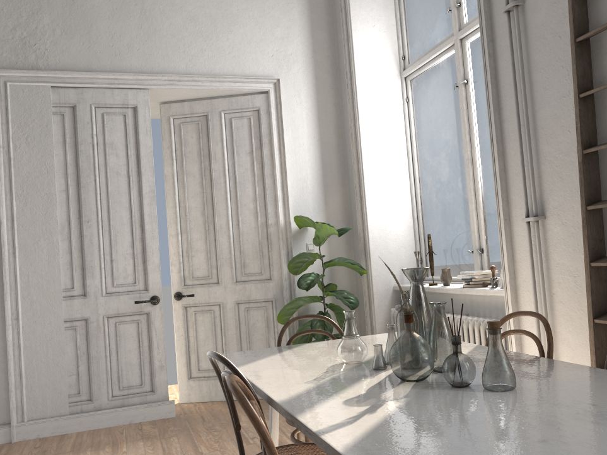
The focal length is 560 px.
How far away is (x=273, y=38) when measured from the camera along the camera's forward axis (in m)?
5.25

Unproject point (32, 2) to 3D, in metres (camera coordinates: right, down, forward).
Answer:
(-2.23, -1.85, 4.60)

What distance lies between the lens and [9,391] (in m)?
4.32

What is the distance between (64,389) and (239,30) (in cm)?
345

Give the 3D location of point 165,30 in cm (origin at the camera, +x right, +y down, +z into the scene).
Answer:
(-122, -173, 494)

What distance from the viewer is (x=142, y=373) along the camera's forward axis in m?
4.67

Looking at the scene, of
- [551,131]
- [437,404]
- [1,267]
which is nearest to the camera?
[437,404]

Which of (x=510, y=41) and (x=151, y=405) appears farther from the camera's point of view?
(x=151, y=405)

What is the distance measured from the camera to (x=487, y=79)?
332 cm

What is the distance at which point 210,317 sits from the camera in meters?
5.16

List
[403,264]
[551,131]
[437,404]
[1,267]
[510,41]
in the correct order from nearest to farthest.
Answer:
[437,404] < [551,131] < [510,41] < [1,267] < [403,264]

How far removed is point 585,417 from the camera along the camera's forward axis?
55.6 inches

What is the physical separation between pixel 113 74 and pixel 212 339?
249cm

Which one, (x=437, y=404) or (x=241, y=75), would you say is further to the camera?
(x=241, y=75)

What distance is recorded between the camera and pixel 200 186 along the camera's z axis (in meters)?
5.23

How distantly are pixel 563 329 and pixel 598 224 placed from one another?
0.61 m

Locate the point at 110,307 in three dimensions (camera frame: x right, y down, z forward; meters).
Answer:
(-1.60, 0.66, 4.62)

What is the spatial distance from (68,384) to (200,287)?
4.49ft

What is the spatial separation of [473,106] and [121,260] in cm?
310

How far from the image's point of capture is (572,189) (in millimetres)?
2763

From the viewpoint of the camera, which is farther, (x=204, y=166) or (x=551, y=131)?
(x=204, y=166)

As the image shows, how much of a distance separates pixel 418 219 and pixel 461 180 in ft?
2.40

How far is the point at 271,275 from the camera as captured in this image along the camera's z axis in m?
5.12
